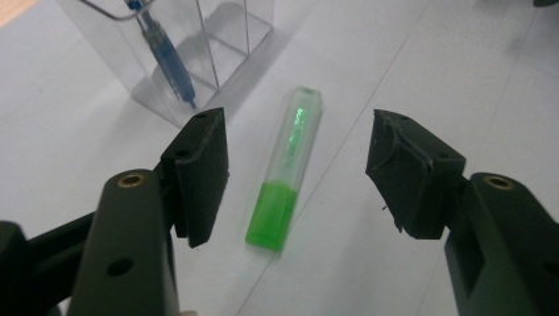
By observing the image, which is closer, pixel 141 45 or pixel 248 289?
pixel 141 45

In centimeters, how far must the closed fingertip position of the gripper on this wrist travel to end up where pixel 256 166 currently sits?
10.1

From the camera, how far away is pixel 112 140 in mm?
211

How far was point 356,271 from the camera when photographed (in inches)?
7.15

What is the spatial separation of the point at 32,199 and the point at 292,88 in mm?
201

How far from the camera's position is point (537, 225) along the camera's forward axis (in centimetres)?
6.2

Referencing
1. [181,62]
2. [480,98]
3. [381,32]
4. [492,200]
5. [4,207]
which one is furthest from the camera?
[381,32]

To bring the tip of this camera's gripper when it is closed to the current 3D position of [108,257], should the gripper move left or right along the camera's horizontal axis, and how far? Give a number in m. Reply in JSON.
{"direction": "left", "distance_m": 0.037}

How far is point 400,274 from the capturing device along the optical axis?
18.2 centimetres

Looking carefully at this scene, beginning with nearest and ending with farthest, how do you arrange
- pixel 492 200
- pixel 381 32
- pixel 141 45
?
1. pixel 492 200
2. pixel 141 45
3. pixel 381 32

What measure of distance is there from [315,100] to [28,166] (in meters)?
0.211

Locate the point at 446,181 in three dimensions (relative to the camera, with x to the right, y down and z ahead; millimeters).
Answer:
(47, 6, 81)

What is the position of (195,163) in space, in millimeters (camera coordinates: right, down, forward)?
(-23, 2, 80)

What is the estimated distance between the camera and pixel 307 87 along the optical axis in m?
0.234

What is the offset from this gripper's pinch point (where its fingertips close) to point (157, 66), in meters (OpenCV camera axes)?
(-0.072, -0.046, 0.049)

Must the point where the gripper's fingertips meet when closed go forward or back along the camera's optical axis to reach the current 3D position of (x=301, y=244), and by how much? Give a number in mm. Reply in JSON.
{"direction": "forward", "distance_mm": 80}

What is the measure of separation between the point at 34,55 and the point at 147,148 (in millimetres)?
135

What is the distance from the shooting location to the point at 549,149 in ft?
0.721

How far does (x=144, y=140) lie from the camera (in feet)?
0.695

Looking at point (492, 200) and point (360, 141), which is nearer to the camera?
point (492, 200)

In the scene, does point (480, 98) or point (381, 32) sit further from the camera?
point (381, 32)

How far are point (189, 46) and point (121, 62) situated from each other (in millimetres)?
40

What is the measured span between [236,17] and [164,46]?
0.065 metres

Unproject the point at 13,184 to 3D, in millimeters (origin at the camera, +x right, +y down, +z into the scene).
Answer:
(-183, 18, 196)

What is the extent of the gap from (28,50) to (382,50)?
0.303 m

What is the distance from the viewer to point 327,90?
23.3 centimetres

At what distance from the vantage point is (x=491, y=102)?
235 mm
